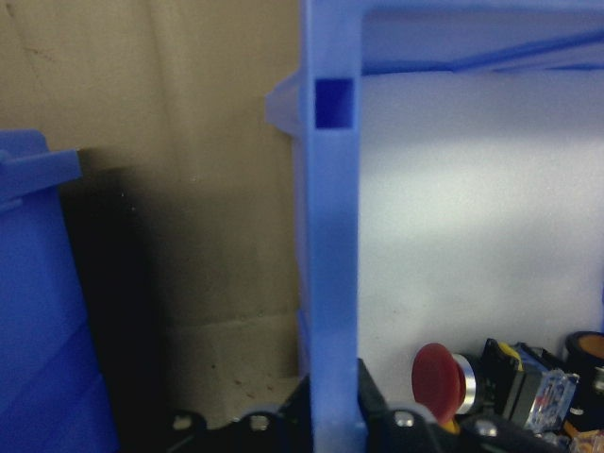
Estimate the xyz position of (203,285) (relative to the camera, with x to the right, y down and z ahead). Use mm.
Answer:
(-61, 35, 259)

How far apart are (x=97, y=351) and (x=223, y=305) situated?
0.081 metres

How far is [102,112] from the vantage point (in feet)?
0.753

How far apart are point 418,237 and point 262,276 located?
9.5cm

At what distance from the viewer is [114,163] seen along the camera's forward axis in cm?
23.7

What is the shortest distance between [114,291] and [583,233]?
0.263 metres

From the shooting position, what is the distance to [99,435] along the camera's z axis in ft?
0.798

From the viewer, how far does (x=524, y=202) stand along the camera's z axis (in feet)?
0.731

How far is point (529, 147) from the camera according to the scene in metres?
0.215

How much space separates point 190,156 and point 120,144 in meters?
0.037

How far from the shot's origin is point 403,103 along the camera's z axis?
0.203 meters

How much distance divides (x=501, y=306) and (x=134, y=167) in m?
0.214

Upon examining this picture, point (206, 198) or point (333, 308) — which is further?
point (206, 198)

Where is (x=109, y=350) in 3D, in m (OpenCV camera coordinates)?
(-0.118, 0.075, 0.264)

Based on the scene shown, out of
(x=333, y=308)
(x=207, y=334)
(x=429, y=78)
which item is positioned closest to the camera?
(x=333, y=308)

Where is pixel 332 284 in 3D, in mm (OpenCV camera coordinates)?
(6, 14, 104)

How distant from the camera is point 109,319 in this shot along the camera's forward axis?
25.8 cm

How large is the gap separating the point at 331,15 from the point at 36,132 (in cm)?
19.8

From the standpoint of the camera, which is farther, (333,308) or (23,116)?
(23,116)

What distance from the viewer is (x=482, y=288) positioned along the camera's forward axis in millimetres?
233

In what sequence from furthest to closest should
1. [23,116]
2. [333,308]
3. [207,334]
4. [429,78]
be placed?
1. [207,334]
2. [23,116]
3. [429,78]
4. [333,308]

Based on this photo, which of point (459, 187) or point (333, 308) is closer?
point (333, 308)

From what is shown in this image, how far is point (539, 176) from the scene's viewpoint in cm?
22.0
